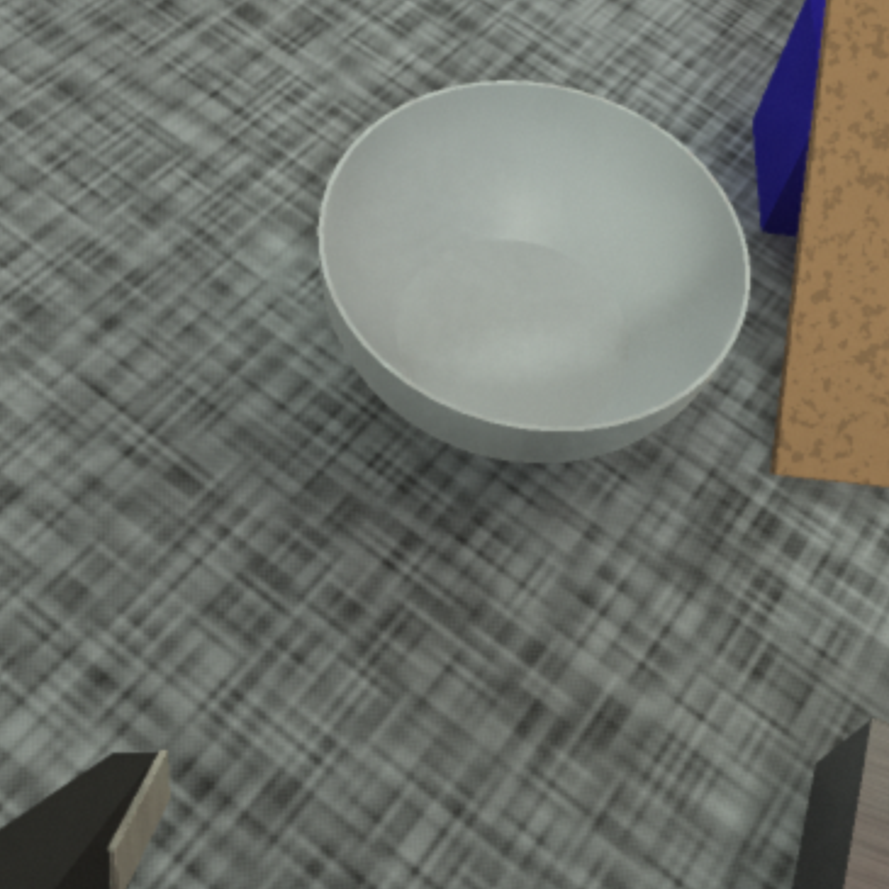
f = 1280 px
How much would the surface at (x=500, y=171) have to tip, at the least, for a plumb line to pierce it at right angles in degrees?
57
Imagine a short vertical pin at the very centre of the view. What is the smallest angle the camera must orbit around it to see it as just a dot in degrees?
29
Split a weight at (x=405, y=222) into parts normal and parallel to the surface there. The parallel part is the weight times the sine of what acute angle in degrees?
49
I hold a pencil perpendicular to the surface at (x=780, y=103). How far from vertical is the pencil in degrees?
90
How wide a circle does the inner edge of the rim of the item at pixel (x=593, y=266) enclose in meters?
0.119
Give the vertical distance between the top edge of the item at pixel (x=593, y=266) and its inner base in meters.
0.048
